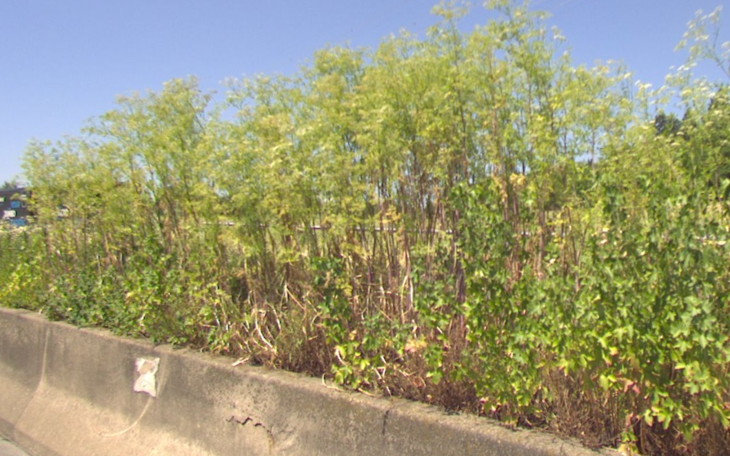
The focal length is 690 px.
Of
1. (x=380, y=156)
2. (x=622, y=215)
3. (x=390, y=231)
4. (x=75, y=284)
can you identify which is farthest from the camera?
(x=75, y=284)

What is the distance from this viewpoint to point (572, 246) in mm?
2449

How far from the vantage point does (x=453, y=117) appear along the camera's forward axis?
3.60 metres

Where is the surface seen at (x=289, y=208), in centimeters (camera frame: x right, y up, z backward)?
(-37, 10, -353)

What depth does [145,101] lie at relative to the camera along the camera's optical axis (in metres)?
5.24

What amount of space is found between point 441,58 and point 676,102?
124 centimetres

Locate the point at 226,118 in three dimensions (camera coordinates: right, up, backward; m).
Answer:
(-0.93, 0.72, -4.80)

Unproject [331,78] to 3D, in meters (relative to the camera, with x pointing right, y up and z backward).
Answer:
(-0.21, 0.99, -4.73)

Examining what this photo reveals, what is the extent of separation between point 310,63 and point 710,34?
2.86 metres

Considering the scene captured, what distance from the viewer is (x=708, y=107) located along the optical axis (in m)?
2.88

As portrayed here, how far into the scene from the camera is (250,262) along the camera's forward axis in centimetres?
412

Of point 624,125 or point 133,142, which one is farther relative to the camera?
point 133,142

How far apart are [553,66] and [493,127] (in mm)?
678

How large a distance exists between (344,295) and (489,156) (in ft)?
4.19

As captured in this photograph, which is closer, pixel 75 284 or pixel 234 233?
pixel 234 233

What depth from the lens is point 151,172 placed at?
5.04m

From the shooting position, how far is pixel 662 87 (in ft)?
8.98

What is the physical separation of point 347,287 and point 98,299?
2.19m

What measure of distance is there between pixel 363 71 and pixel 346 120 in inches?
23.0

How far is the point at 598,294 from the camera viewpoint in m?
3.30

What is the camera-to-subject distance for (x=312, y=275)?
3.65 metres

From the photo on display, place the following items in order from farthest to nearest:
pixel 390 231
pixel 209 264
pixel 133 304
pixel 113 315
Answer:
pixel 113 315
pixel 133 304
pixel 209 264
pixel 390 231

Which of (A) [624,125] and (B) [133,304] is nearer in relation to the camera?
(A) [624,125]
